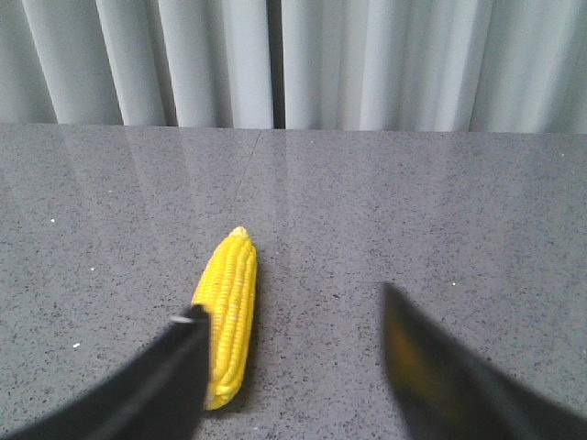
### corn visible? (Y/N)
Y.

